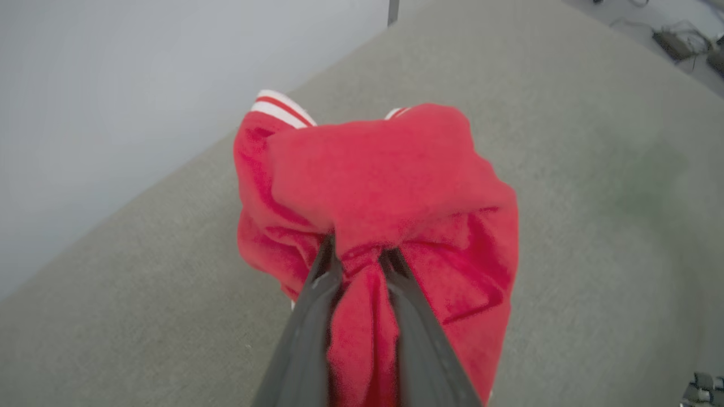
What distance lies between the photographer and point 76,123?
0.986 feet

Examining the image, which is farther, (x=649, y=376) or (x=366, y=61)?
(x=366, y=61)

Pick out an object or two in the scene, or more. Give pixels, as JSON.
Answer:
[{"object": "garment", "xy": [396, 164]}]

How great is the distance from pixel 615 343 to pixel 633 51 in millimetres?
421

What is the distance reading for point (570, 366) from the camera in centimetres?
22.1

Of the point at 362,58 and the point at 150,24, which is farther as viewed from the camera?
the point at 362,58

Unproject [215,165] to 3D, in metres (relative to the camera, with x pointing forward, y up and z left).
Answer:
(0.303, 0.034, 0.158)

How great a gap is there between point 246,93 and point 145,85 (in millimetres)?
144

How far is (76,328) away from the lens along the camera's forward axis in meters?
0.23

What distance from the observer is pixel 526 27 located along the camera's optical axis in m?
0.41

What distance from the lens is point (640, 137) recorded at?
12.46 inches

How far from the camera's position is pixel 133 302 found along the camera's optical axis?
0.776 feet

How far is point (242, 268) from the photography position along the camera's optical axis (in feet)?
0.80

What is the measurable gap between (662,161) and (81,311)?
24.38 inches

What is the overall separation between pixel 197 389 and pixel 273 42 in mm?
445

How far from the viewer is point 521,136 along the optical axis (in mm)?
308

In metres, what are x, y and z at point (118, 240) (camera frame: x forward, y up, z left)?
(0.266, -0.043, 0.237)

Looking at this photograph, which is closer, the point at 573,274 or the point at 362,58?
the point at 573,274
